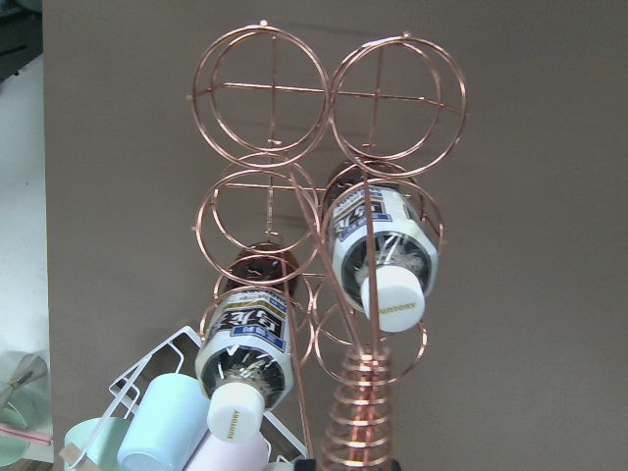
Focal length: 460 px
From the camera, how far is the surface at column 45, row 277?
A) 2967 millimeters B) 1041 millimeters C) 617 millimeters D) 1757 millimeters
C)
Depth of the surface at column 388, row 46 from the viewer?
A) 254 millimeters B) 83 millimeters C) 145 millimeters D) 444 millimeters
D)
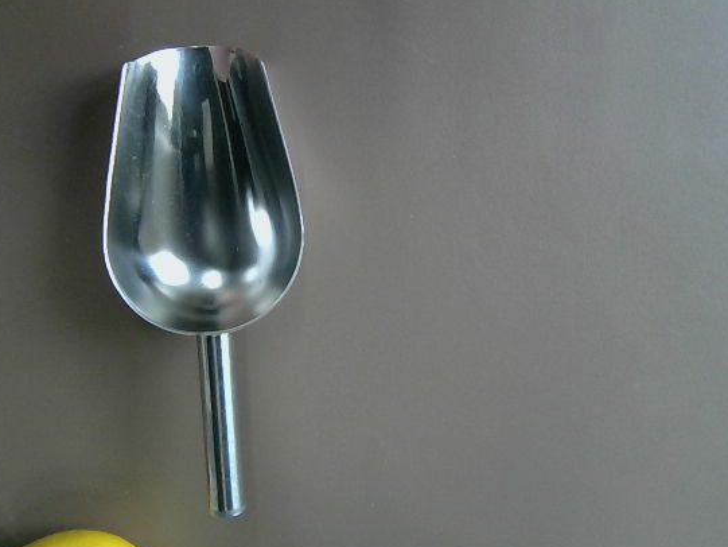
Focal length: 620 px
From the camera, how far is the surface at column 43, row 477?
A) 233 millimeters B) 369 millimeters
B)
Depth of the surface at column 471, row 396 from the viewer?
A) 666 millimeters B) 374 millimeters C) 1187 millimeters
B)
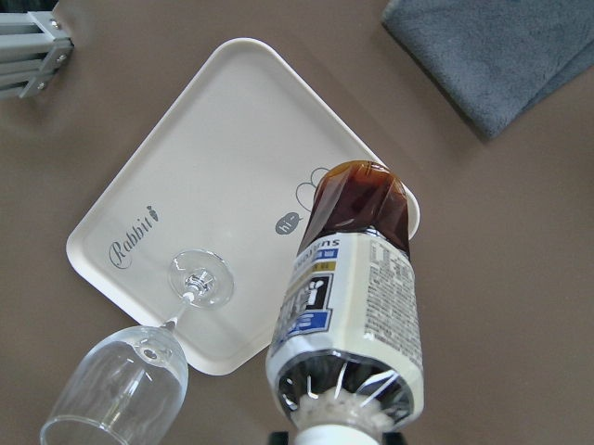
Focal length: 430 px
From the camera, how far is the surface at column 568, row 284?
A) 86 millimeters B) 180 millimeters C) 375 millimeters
C)
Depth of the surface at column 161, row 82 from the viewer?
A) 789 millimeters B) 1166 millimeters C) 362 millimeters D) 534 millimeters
C)
